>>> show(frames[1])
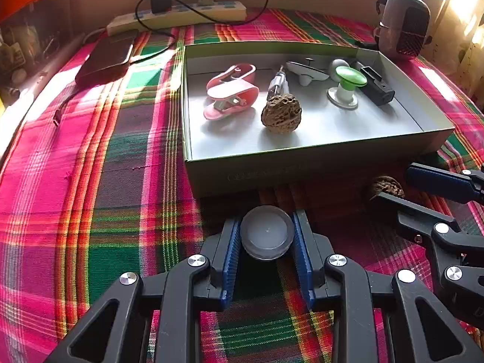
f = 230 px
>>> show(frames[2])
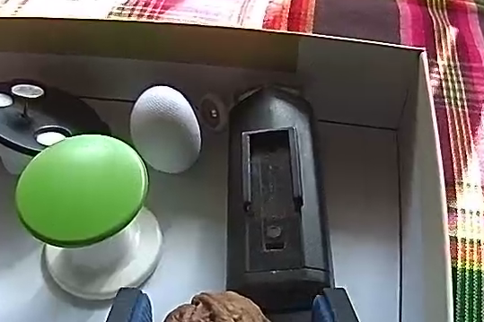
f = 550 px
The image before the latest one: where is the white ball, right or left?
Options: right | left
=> right
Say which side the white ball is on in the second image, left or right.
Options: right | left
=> left
